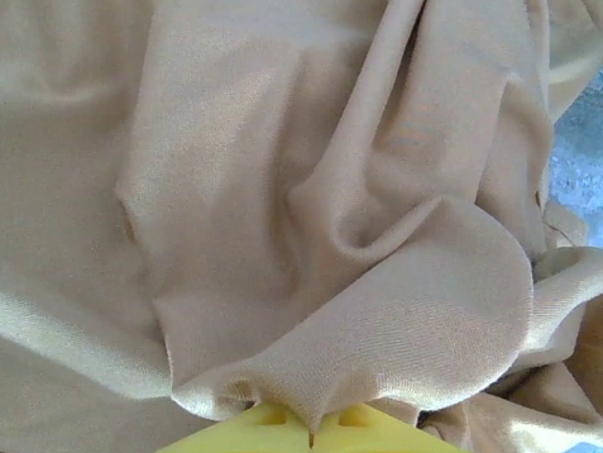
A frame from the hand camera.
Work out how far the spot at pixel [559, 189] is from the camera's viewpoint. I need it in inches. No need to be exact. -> 9 in
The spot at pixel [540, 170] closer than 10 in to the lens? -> yes
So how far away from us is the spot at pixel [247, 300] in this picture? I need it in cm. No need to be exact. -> 12 cm
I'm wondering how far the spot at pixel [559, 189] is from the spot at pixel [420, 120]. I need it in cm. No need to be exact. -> 13 cm
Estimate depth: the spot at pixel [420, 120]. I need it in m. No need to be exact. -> 0.14 m
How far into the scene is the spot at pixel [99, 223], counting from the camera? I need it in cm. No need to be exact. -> 14 cm
